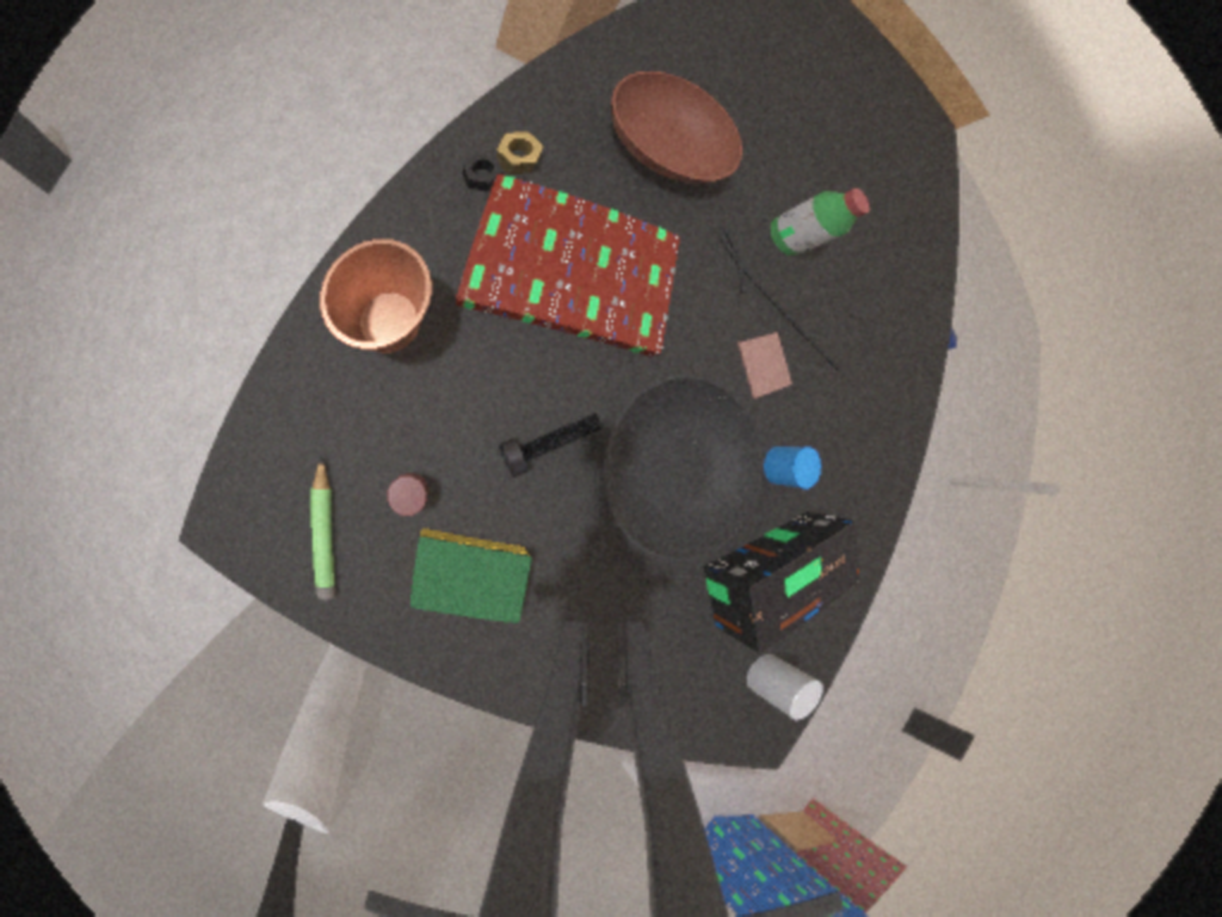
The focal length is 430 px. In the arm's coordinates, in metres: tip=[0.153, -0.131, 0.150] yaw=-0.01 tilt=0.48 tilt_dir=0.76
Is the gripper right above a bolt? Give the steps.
Bolt: at (545, 442)
Where the gripper would land: (512, 525)
Offset right in the picture ~ 0.024 m
Offset up in the picture ~ 0.070 m
Picture right, in the arm's axes = (cos(yaw), sin(yaw)) = (cos(-0.01), sin(-0.01)) = (1.000, -0.010)
Picture up, in the arm's axes = (-sin(yaw), cos(yaw)) = (0.010, 1.000)
Move = offset right * picture right + offset up * picture up = 0.024 * (1.000, -0.010) + 0.070 * (0.010, 1.000) = (0.025, 0.070) m
Target = tip + move = (0.153, -0.131) + (0.025, 0.070) = (0.178, -0.061) m
Distance to move = sqrt(0.025**2 + 0.070**2) = 0.074 m
Lined up (within 0.02 m)? 0.074 >= 0.02, so no
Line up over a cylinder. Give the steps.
Cylinder: at (406, 493)
Where the gripper would land: (512, 525)
Offset right in the picture ~ -0.085 m
Offset up in the picture ~ 0.034 m
Picture right, in the arm's axes = (cos(yaw), sin(yaw)) = (cos(-0.01), sin(-0.01)) = (1.000, -0.010)
Picture up, in the arm's axes = (-sin(yaw), cos(yaw)) = (0.010, 1.000)
Move = offset right * picture right + offset up * picture up = -0.085 * (1.000, -0.010) + 0.034 * (0.010, 1.000) = (-0.085, 0.035) m
Target = tip + move = (0.153, -0.131) + (-0.085, 0.035) = (0.068, -0.096) m
Distance to move = sqrt((-0.085)**2 + 0.035**2) = 0.092 m
Already lined up (within 0.02 m)? 0.092 >= 0.02, so no
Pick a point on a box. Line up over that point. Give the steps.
Box: at (784, 579)
Where the gripper would land: (512, 525)
Offset right in the picture ~ 0.240 m
Offset up in the picture ~ -0.057 m
Picture right, in the arm's axes = (cos(yaw), sin(yaw)) = (cos(-0.01), sin(-0.01)) = (1.000, -0.010)
Picture up, in the arm's axes = (-sin(yaw), cos(yaw)) = (0.010, 1.000)
Move = offset right * picture right + offset up * picture up = 0.240 * (1.000, -0.010) + (-0.057) * (0.010, 1.000) = (0.239, -0.059) m
Target = tip + move = (0.153, -0.131) + (0.239, -0.059) = (0.392, -0.190) m
Distance to move = sqrt(0.239**2 + (-0.059)**2) = 0.246 m
Already lined up (within 0.02 m)? 0.246 >= 0.02, so no
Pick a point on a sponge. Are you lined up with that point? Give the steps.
Sponge: at (468, 576)
Where the gripper would land: (512, 525)
Offset right in the picture ~ -0.042 m
Offset up in the picture ~ -0.033 m
Picture right, in the arm's axes = (cos(yaw), sin(yaw)) = (cos(-0.01), sin(-0.01)) = (1.000, -0.010)
Picture up, in the arm's axes = (-sin(yaw), cos(yaw)) = (0.010, 1.000)
Move = offset right * picture right + offset up * picture up = -0.042 * (1.000, -0.010) + (-0.033) * (0.010, 1.000) = (-0.042, -0.033) m
Target = tip + move = (0.153, -0.131) + (-0.042, -0.033) = (0.111, -0.164) m
Distance to move = sqrt((-0.042)**2 + (-0.033)**2) = 0.053 m
Lined up (within 0.02 m)? 0.053 >= 0.02, so no
